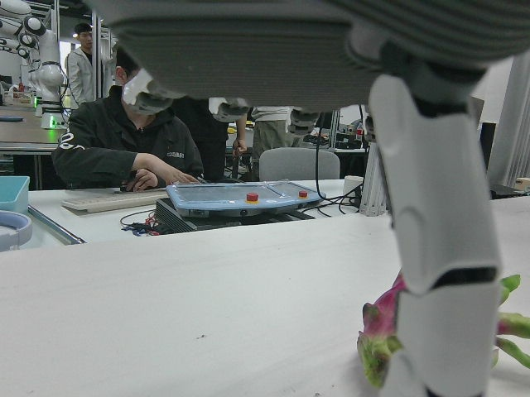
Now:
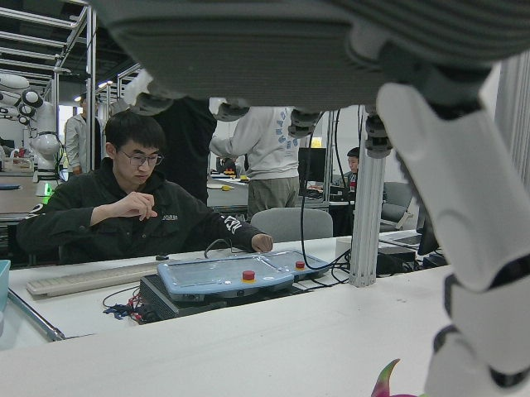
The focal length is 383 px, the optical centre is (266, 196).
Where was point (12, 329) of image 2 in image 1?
[36, 239]
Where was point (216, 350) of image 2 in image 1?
[237, 257]
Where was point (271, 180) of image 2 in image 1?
[277, 122]
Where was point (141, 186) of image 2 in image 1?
[150, 118]
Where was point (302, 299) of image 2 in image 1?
[315, 223]
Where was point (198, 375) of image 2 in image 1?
[223, 274]
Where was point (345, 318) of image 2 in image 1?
[357, 239]
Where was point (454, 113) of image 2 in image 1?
on the gripper
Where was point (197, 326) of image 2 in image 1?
[217, 238]
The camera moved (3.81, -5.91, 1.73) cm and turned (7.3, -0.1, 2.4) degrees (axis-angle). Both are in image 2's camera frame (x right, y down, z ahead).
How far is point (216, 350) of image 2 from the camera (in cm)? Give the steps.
Match in image 1: (237, 257)
Lens distortion: small
Corrected for the turn = (237, 257) rotated by (-7.3, 0.1, -2.4) degrees = (241, 310)
Shift in y = 310 − 350 = -40 px
Pixels from centre = 310 − 196 = 114 px
Depth = (focal length × move down − pixels from centre × move ahead) ÷ shift = (383 × (-5.91) − 114 × 1.73) ÷ (-40) = (-2263.53 − 197.22) ÷ (-40) = -2460.75 ÷ (-40) = 61.5 cm
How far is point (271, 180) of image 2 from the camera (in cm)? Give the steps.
Match in image 1: (277, 122)
Lens distortion: small
Corrected for the turn = (277, 122) rotated by (-7.3, 0.1, -2.4) degrees = (275, 171)
Shift in y = 171 − 180 = -9 px, too small to triangulate
Estimated depth ≈ 250.0 cm
